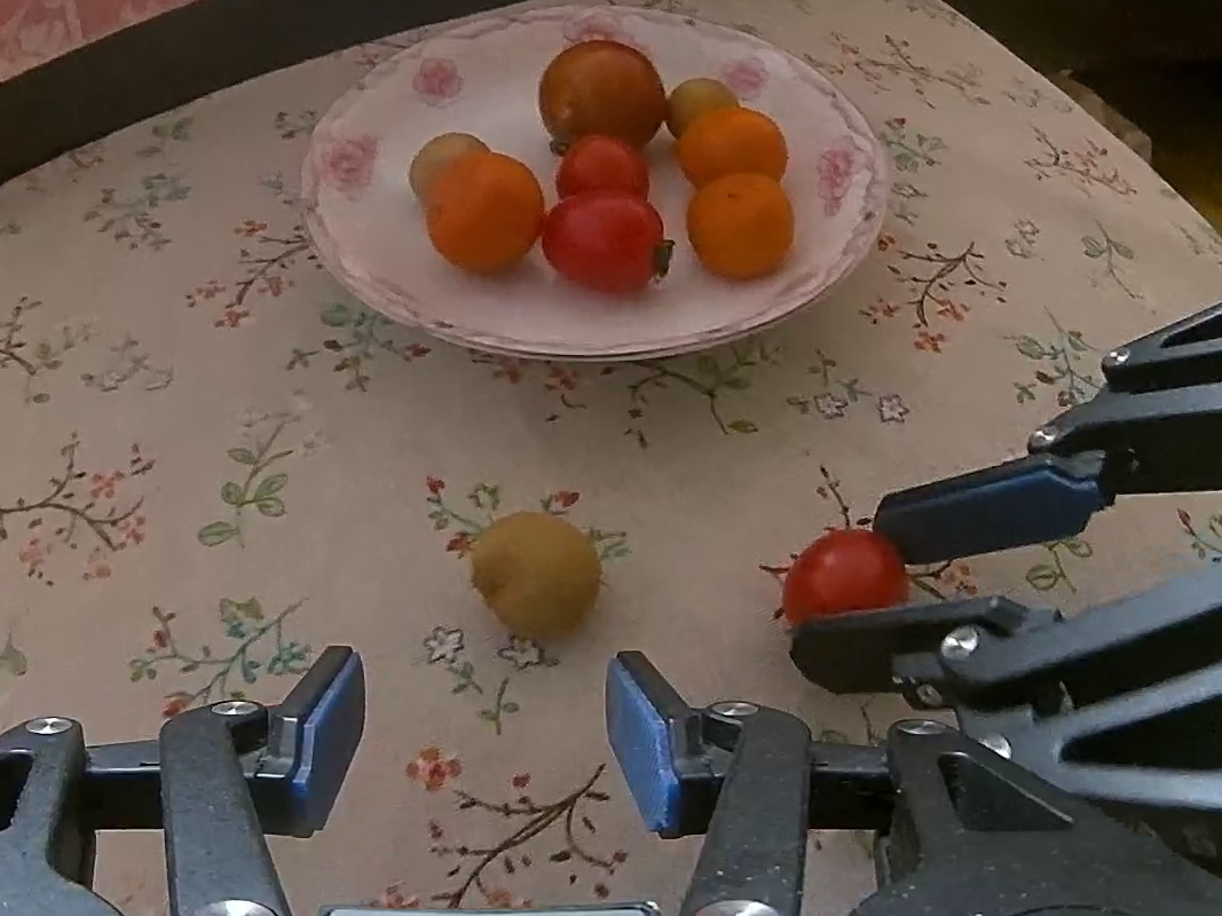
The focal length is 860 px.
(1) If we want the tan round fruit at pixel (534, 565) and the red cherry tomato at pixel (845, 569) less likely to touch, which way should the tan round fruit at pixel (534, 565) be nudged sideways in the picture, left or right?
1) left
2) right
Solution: 1)
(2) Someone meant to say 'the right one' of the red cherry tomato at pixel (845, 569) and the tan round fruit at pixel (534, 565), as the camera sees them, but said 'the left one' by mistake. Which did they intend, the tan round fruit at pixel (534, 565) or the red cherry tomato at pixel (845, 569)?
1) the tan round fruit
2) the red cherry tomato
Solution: 2)
